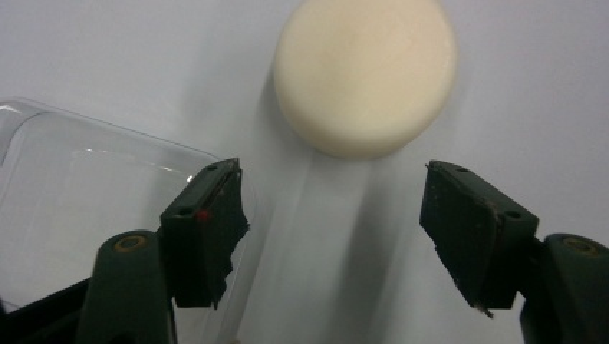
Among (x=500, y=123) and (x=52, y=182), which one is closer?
(x=500, y=123)

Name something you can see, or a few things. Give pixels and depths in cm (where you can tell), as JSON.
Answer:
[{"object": "pale mat", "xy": [530, 86], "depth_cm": 13.3}, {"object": "clear lid", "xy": [79, 194]}]

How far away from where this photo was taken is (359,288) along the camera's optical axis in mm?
135

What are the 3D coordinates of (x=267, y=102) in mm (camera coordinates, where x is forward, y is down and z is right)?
(146, -33, -17)

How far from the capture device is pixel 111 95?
0.156 m

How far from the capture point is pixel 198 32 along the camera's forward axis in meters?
0.153

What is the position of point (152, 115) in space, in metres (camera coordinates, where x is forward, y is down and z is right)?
(0.152, -0.028, -0.074)

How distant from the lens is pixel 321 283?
137 mm

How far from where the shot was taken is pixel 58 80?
16.0 cm

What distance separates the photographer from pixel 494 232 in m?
0.068

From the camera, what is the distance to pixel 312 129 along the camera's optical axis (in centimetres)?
10.7

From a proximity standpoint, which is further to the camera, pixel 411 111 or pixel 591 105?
pixel 591 105

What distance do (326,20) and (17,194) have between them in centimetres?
17.3

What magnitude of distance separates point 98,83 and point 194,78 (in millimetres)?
51

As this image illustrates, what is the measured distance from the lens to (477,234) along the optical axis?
0.074 metres

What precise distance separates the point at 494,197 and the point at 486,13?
10.5 centimetres

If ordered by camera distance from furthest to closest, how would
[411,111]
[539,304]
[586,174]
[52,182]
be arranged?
[52,182], [586,174], [411,111], [539,304]

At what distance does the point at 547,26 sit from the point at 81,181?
227 millimetres
